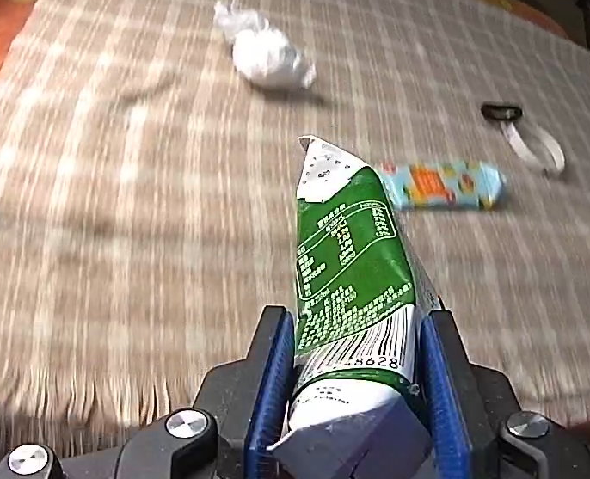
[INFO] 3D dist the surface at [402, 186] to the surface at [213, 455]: 29.4 cm
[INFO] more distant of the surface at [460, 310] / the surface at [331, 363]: The surface at [460, 310]
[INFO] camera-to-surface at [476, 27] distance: 55.7 cm
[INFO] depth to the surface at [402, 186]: 35.3 cm
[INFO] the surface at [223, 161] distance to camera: 32.3 cm
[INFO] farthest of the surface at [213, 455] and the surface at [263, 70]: The surface at [263, 70]
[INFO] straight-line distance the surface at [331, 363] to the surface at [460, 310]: 23.6 cm
